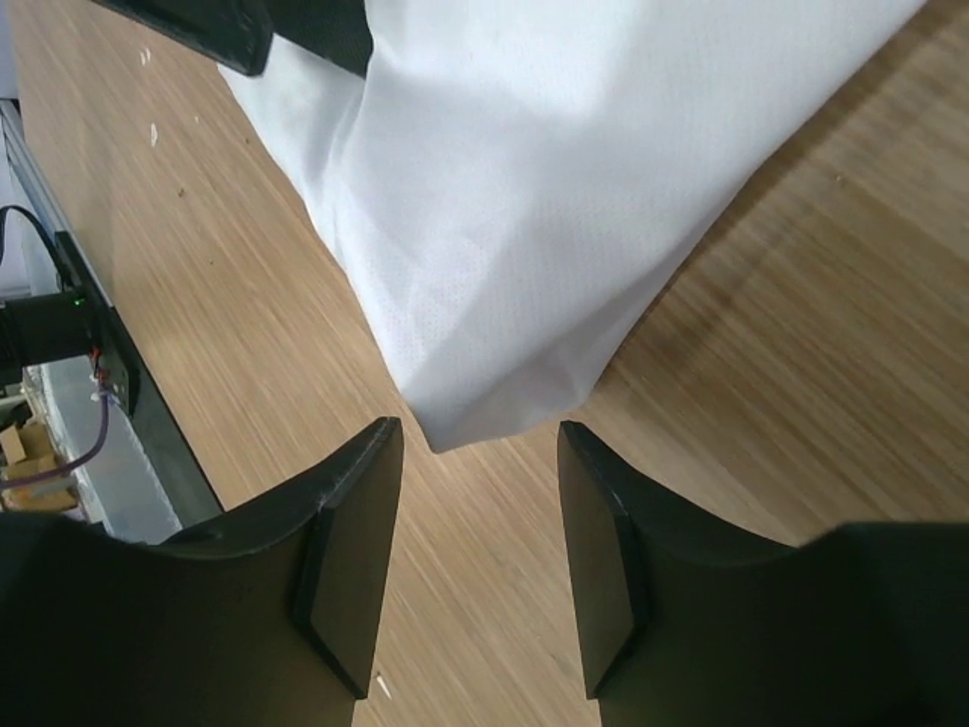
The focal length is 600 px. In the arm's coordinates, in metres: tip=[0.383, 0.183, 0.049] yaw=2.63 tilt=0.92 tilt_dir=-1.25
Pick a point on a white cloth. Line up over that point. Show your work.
White cloth: at (530, 158)
Where the gripper would land: (475, 434)
Offset right in the picture ≈ 0.009 m
Offset up in the picture ≈ 0.065 m
Picture right, in the arm's axes = (cos(yaw), sin(yaw)) = (cos(2.63), sin(2.63)) = (-0.872, 0.490)
Picture up, in the arm's axes = (-sin(yaw), cos(yaw)) = (-0.490, -0.872)
Move = offset right × picture right + offset up × picture up = 0.009 × (-0.872, 0.490) + 0.065 × (-0.490, -0.872) = (-0.040, -0.052) m
Target = tip + move = (0.383, 0.183) + (-0.040, -0.052) = (0.343, 0.131) m
Length of the move = √((-0.040)² + (-0.052)²) = 0.066 m
Lined up already (within 0.02 m)? 0.066 ≥ 0.02, so no
